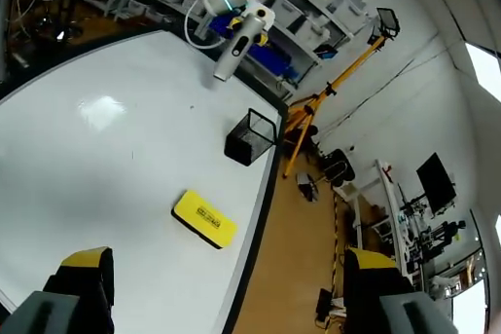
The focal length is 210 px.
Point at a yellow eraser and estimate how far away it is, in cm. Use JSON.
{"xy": [202, 219], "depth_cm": 32.6}
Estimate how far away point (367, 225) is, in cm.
227.0
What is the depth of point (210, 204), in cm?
35.0
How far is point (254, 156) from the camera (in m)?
0.473
